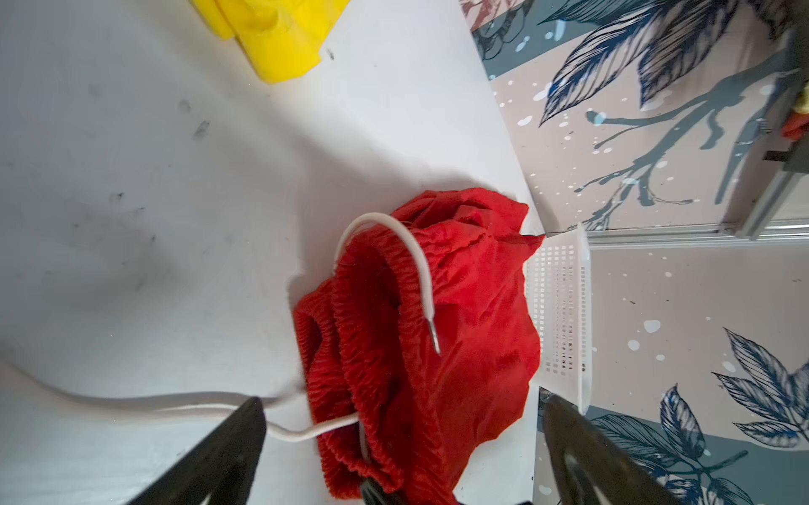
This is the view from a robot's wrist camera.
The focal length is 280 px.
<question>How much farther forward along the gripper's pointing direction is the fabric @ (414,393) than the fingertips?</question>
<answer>Roughly 0.030 m.</answer>
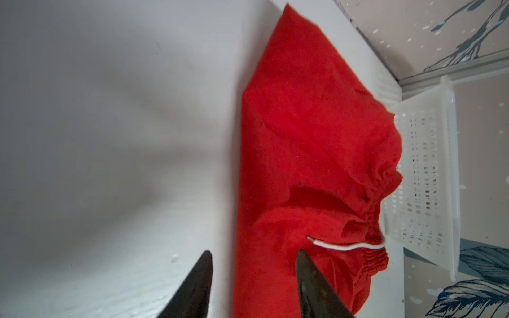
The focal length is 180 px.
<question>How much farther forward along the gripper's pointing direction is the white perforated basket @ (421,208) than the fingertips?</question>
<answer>Roughly 0.196 m.</answer>
